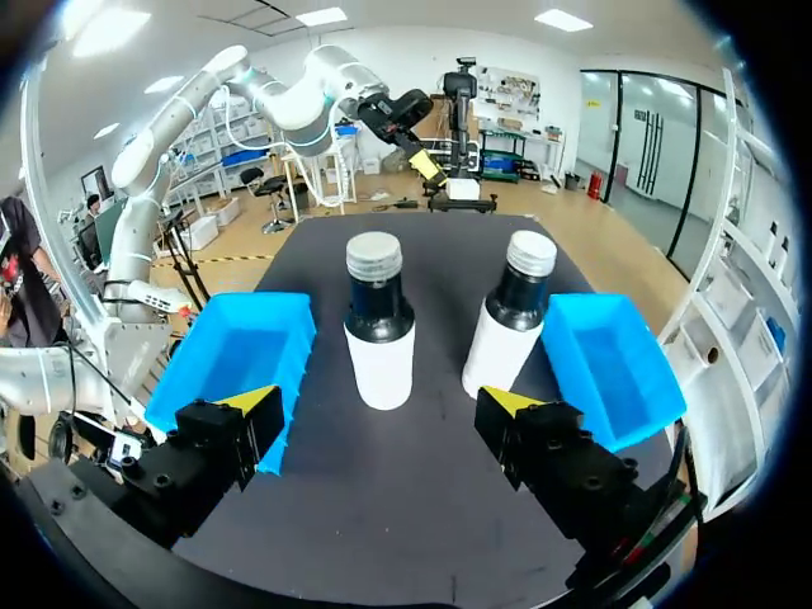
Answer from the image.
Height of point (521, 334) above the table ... 12.4 cm
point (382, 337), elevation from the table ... 12.8 cm
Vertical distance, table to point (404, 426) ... 0.0 cm
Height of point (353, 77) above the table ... 35.3 cm
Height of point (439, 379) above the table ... 0.0 cm
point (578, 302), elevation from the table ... 6.4 cm
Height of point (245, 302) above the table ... 5.8 cm
